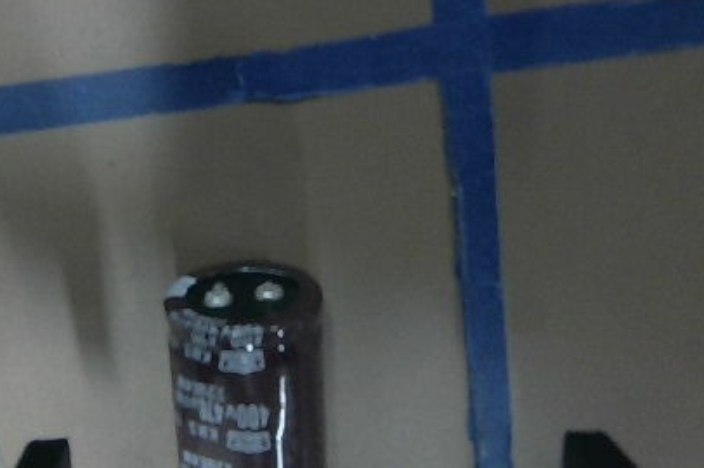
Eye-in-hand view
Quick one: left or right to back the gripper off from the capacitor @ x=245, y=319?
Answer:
right
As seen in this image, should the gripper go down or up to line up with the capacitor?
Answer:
up
